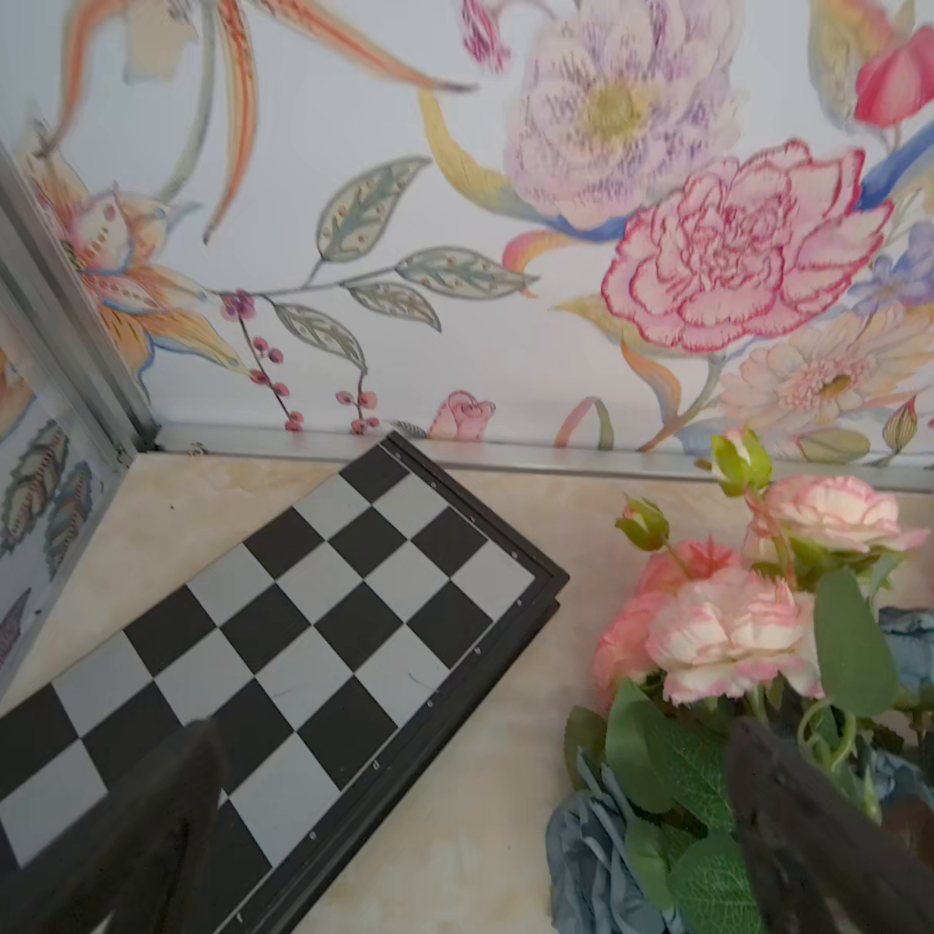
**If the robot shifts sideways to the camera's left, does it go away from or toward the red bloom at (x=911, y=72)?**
Away from.

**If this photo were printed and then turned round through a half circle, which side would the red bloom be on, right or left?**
Left.

